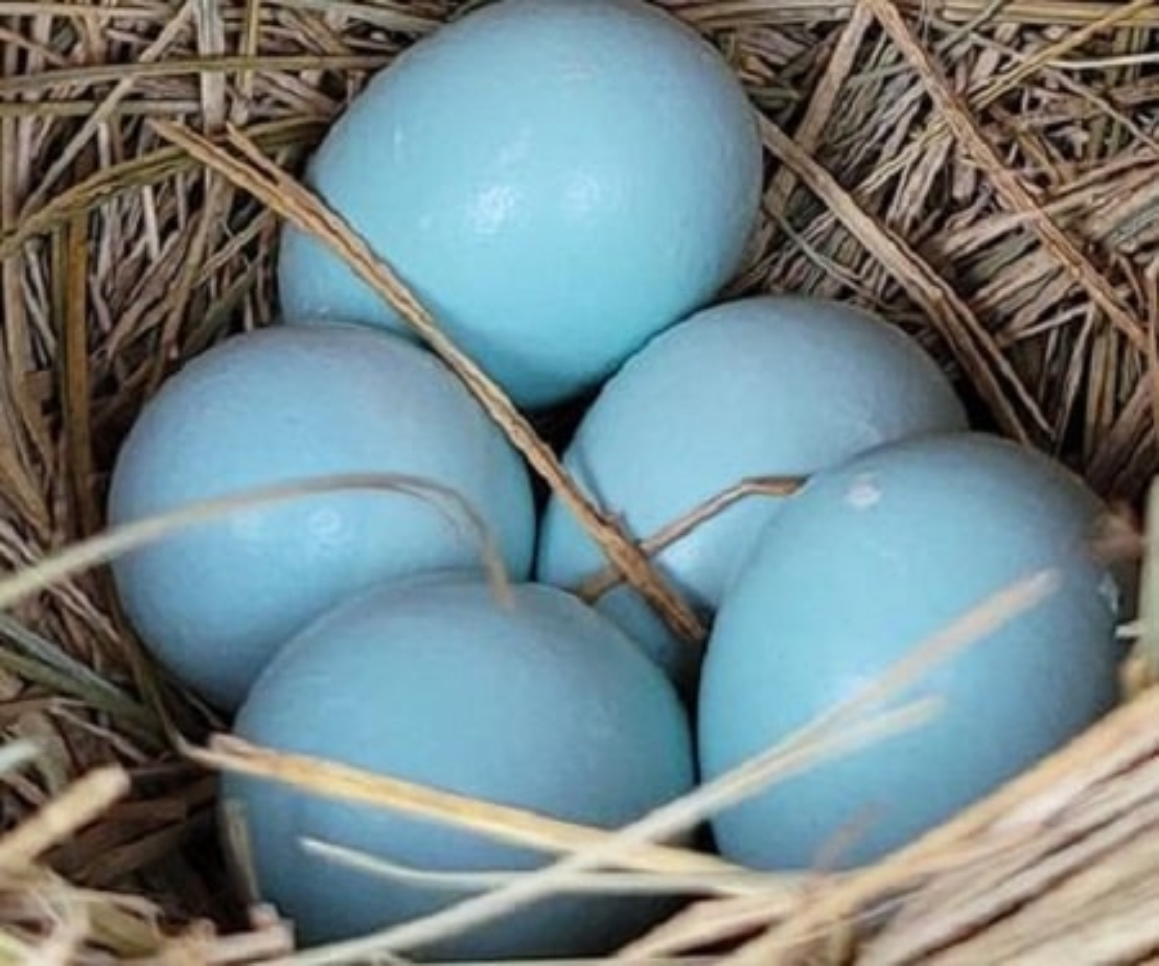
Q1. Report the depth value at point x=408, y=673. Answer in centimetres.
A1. about 16.6 cm

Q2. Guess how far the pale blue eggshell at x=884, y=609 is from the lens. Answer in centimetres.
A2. about 16.5 cm

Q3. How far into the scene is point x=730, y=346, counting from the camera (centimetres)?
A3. about 18.3 cm

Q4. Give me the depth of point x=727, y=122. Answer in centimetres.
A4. about 18.6 cm

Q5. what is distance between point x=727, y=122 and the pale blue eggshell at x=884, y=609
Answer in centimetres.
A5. about 3.0 cm

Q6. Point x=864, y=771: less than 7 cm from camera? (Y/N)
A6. N

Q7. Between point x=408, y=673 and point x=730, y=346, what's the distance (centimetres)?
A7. about 2.4 cm

